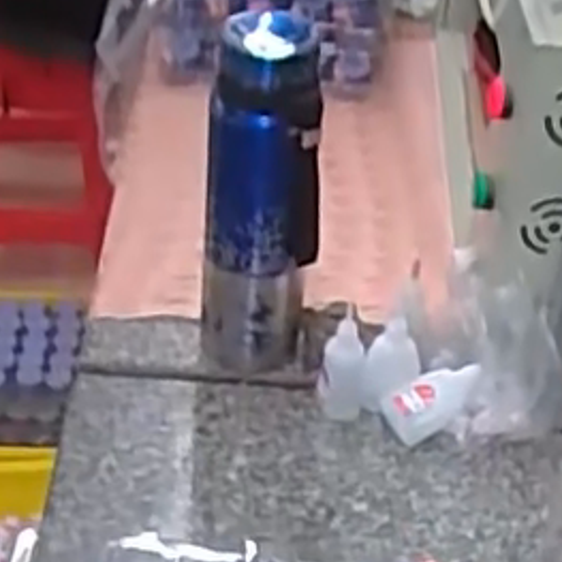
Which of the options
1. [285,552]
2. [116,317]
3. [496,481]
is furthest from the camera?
[116,317]

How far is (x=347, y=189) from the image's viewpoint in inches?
51.65

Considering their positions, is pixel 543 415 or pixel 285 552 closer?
pixel 285 552

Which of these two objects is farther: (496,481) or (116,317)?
(116,317)

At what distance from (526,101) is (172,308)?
0.351 m

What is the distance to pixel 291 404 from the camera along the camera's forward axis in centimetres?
99.2

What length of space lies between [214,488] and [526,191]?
318 mm

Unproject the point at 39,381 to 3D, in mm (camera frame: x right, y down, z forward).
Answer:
(-373, 155, 1947)

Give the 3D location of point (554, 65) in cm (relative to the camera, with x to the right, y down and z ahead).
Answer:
(18.4, -14.5, 86.0)

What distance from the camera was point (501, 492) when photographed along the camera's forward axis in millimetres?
918

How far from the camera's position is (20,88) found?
2.434 m

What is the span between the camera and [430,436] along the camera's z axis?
0.962 m

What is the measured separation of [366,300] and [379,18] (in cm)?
40.0

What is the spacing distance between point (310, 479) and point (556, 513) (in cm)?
17.8

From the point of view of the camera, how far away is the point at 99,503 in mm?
894

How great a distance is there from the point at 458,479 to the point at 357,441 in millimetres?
84

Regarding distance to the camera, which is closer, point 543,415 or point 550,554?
point 550,554

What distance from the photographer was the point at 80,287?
233.2 centimetres

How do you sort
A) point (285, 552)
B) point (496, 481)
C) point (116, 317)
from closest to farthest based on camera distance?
point (285, 552) < point (496, 481) < point (116, 317)

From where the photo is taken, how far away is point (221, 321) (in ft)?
3.295

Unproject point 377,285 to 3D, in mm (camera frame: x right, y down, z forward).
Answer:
(85, 4, 1119)

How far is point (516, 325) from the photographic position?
0.925 metres

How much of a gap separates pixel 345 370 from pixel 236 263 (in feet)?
0.390
